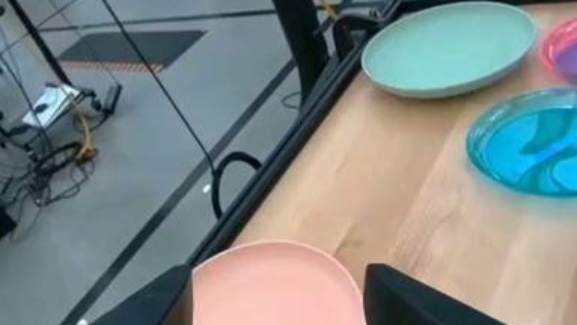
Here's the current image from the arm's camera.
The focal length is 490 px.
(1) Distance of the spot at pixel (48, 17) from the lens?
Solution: ~487 centimetres
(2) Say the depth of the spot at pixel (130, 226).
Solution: ~222 centimetres
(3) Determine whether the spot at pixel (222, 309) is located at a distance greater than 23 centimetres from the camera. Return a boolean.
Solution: True
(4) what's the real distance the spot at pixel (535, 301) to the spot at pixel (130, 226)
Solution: ~207 centimetres
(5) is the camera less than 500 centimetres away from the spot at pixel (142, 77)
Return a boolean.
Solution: True
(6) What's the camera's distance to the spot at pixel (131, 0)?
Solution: ~507 centimetres
